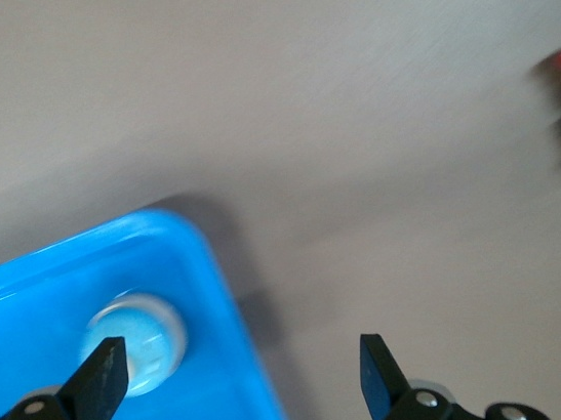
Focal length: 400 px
the point at 464,170 z-depth: 9.9 in
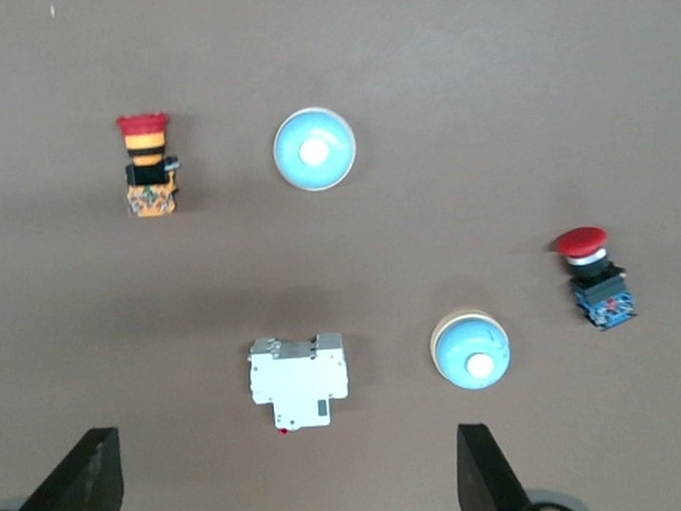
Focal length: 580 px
the point at 609,12 z-depth: 17.0 in
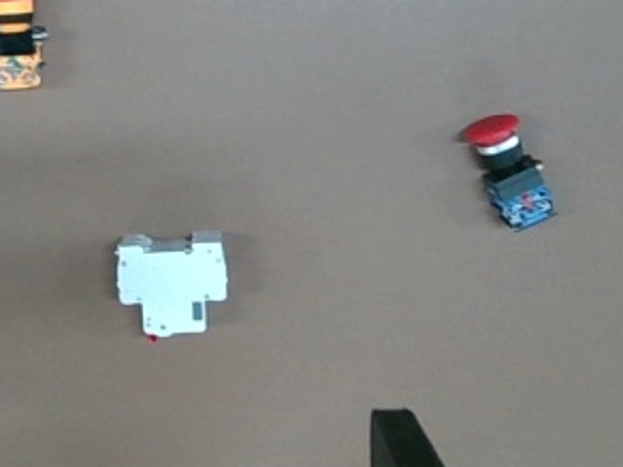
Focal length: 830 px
the point at 161,344 z-depth: 25.1 in
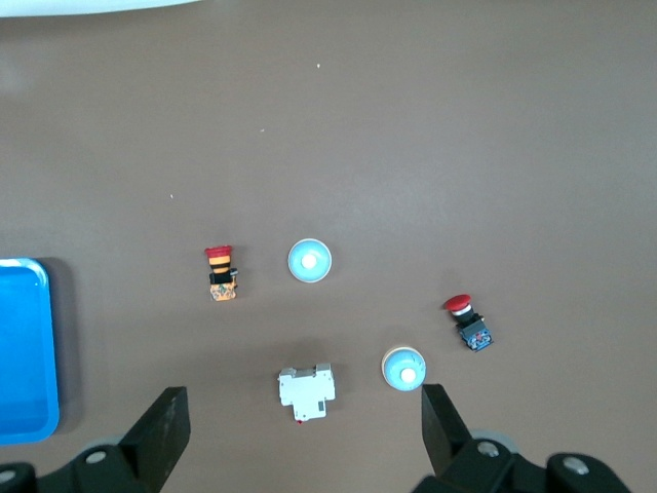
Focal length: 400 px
the point at 163,362 z-depth: 23.4 in
